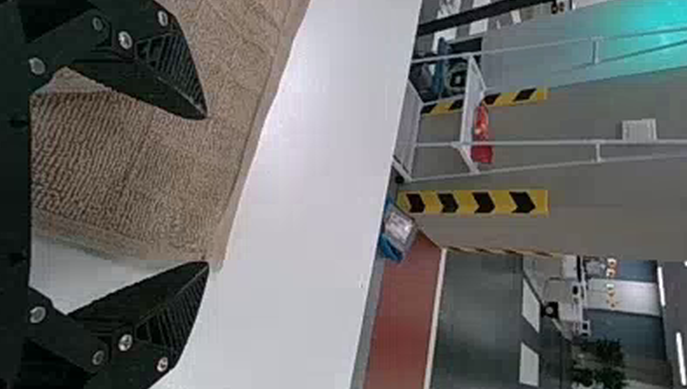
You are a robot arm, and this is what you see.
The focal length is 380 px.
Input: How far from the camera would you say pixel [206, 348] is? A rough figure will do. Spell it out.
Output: twenty-two centimetres
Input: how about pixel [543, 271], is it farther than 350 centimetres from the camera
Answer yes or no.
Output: yes
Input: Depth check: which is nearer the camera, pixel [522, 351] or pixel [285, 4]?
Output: pixel [285, 4]
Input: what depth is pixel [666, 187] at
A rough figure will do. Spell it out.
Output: one hundred fifty-three centimetres
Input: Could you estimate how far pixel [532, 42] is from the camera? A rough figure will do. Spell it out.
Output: two hundred eleven centimetres
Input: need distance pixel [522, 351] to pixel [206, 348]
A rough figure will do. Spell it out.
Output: six hundred thirty-one centimetres
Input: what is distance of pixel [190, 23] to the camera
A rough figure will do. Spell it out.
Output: twenty-one centimetres
